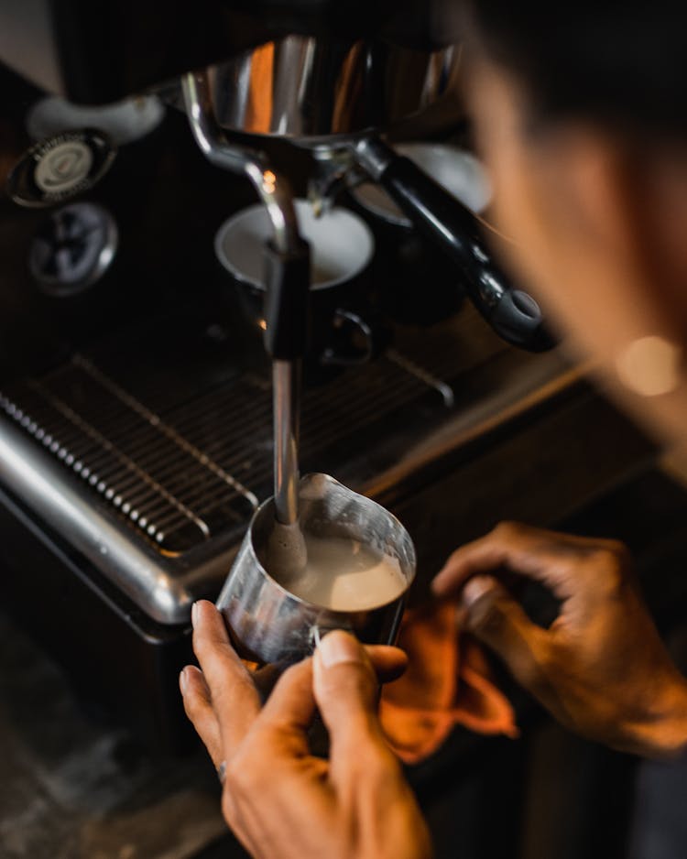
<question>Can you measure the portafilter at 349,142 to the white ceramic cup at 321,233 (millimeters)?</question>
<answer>About 149 mm.</answer>
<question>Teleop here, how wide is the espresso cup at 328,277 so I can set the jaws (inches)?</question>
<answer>Something like 3 in.</answer>
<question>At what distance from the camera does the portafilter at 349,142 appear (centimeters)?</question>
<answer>I'd say 86 cm.</answer>
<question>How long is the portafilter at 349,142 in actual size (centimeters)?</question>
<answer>It's 20 cm long.</answer>
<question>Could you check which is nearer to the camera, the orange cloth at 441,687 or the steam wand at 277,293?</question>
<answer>The nearer one is the steam wand.</answer>
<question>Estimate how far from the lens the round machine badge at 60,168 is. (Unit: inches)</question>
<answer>36 in from the camera.</answer>
